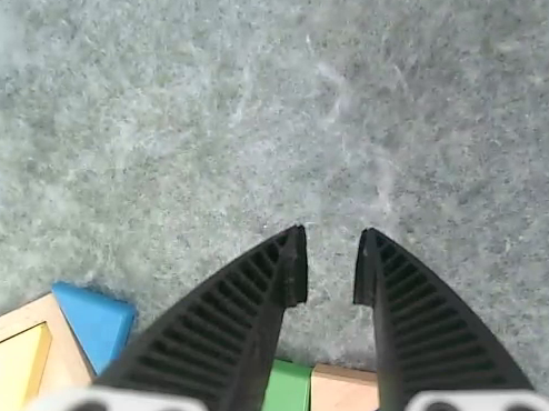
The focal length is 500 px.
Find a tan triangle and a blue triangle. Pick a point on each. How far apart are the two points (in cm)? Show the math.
Tan triangle: at (343, 393), depth ≈ 18.5 cm
Blue triangle: at (99, 319), depth ≈ 21.0 cm
Difference across the image ≈ 10.4 cm
Depth difference = 21.0 - 18.5 = 2.5 cm
Straight-line distance = √(difference across the image² + depth difference²) = √(10.4² + 2.5²) = 10.7 cm
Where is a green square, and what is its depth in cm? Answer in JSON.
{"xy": [286, 402], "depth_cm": 19.1}
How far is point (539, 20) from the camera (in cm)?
17.0
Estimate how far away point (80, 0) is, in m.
0.210
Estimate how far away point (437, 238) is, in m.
0.183
